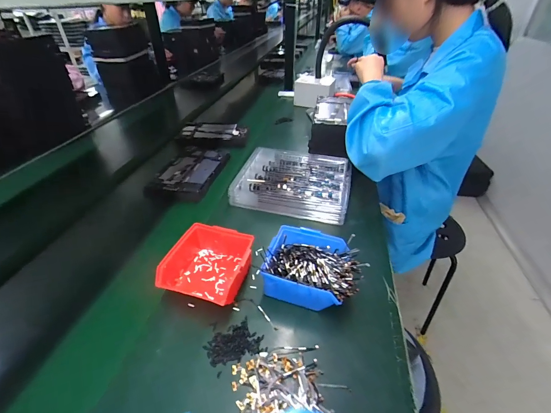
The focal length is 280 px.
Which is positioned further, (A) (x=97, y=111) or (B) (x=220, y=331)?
(A) (x=97, y=111)

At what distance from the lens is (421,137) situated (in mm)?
606

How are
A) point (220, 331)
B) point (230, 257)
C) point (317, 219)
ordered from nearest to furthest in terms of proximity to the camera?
point (220, 331)
point (230, 257)
point (317, 219)

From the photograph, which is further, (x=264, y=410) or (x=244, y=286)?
(x=244, y=286)

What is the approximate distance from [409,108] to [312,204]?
27.9 centimetres

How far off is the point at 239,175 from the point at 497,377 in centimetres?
112.9

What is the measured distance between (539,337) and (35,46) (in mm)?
2122

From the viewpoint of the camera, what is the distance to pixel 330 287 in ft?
1.445

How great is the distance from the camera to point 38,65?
2.952 ft

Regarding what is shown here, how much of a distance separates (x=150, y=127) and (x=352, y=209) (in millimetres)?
999

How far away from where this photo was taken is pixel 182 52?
2.019m

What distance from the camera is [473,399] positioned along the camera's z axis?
99.3 cm

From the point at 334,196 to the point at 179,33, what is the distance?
1.964m

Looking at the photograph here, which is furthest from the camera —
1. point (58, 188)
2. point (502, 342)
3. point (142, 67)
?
point (142, 67)

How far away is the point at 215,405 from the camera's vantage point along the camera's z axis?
0.356 metres

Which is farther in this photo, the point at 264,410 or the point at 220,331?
the point at 220,331

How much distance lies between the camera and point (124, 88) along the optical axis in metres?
1.330

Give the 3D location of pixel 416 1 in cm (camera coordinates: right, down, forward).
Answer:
(33.8, -48.9, 67.0)

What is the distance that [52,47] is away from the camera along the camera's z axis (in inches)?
36.30

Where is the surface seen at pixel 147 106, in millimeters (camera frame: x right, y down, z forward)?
(-567, -439, 1238)

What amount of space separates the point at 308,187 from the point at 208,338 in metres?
0.387

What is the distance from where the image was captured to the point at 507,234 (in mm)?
1687

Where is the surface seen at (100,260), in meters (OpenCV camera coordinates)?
(-0.421, 0.130, 0.675)
